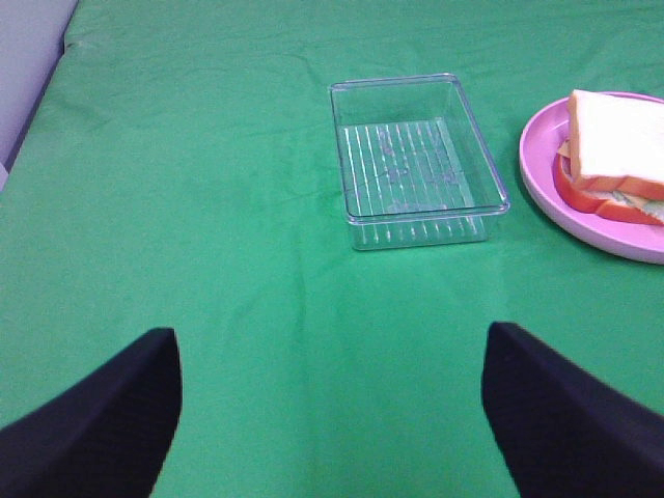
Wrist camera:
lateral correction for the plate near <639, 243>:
Right
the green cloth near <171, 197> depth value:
49.6 centimeters
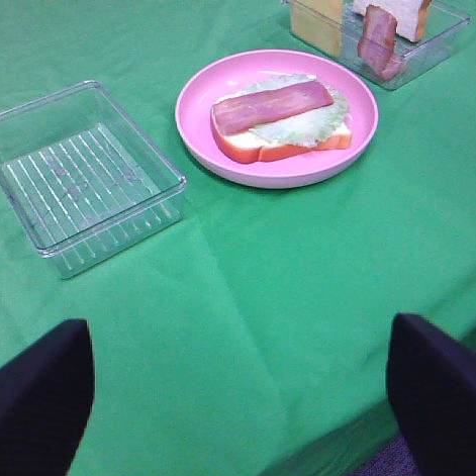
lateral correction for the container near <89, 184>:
Left
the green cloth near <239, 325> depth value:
39.5 centimeters
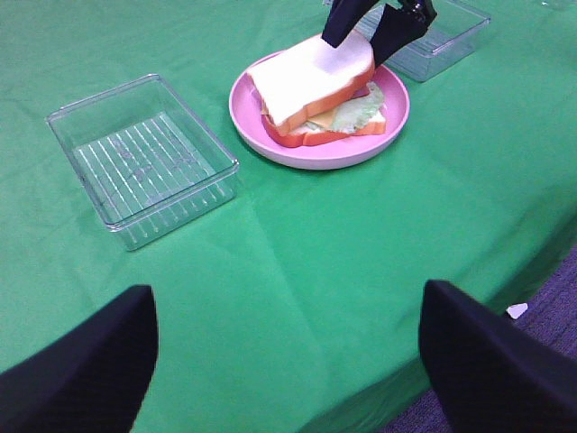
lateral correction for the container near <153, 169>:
Left
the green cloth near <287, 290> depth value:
39.6 centimeters
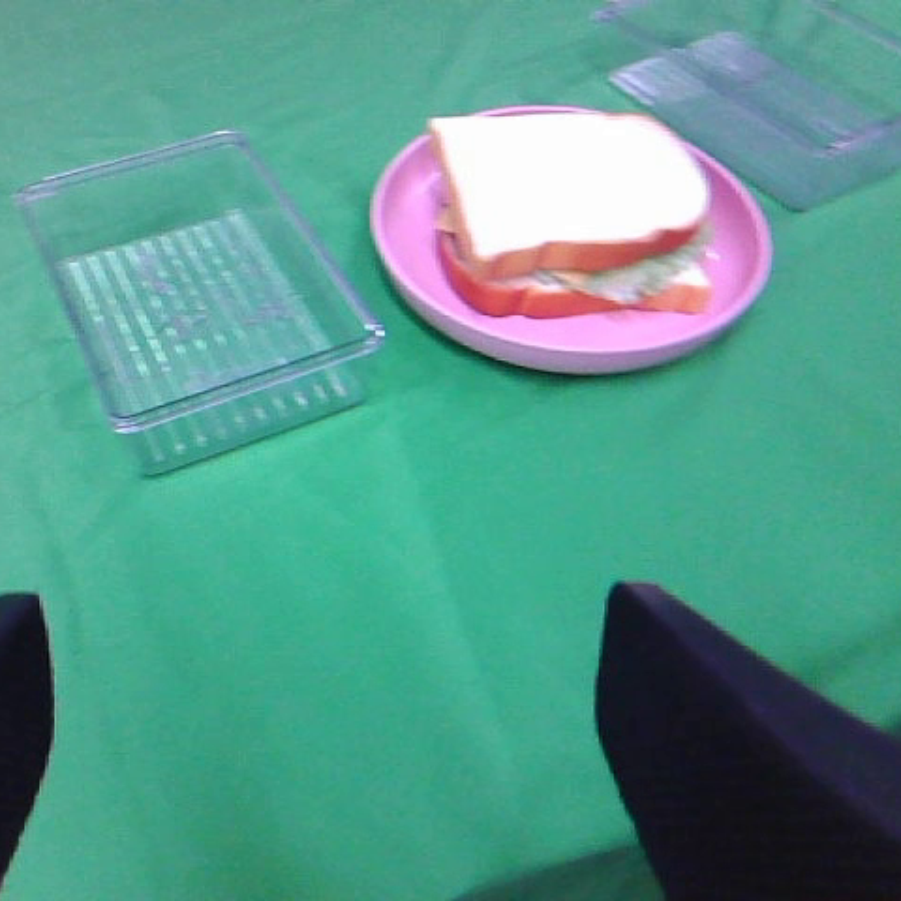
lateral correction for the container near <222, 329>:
Left
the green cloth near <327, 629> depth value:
38.9 centimeters
